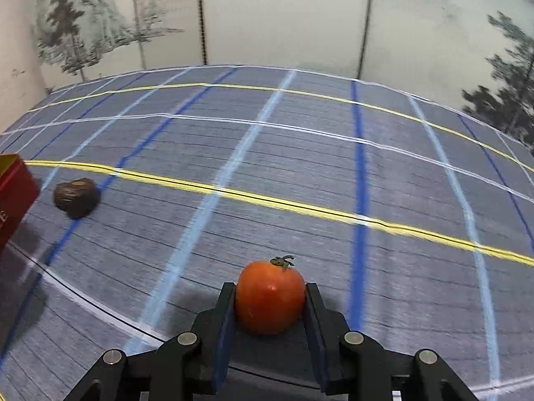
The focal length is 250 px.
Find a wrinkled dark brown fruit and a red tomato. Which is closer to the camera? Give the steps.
Wrinkled dark brown fruit: at (77, 198), depth ≈ 14.9 cm
Red tomato: at (269, 303), depth ≈ 10.0 cm
Depths: 10.0 < 14.9
Closer to the camera: red tomato
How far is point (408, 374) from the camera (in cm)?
6.2
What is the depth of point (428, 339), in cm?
10.9
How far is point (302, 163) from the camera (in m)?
0.202
